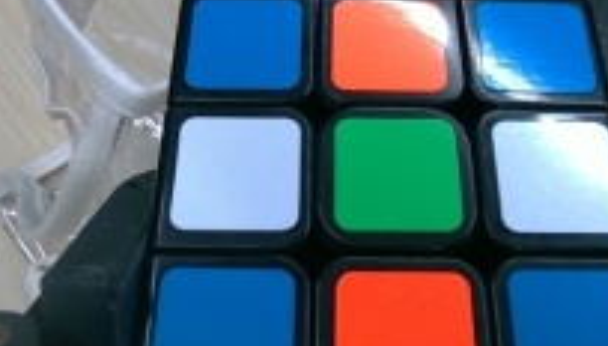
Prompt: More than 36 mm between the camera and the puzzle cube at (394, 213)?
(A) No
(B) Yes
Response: B

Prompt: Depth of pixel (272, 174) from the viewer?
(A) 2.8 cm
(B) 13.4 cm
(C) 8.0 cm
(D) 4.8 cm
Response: C

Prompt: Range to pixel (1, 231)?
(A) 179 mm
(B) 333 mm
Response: B

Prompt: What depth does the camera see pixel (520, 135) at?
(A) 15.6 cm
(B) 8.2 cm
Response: B

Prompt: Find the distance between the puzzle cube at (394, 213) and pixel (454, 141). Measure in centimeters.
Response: 1.3 cm.

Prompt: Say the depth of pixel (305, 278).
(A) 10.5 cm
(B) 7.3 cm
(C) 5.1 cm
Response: B

